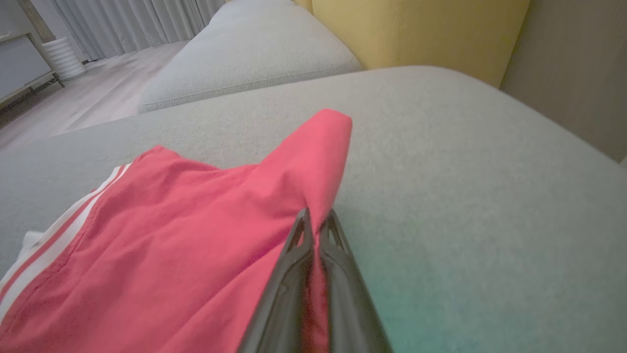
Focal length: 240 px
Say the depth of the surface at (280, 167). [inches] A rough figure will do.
5
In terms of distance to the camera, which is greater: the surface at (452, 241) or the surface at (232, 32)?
surface at (232, 32)
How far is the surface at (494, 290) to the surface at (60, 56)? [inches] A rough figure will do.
146
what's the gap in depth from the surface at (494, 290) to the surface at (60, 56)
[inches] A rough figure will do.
84
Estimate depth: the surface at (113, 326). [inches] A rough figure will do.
4
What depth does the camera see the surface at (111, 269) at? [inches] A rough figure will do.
5
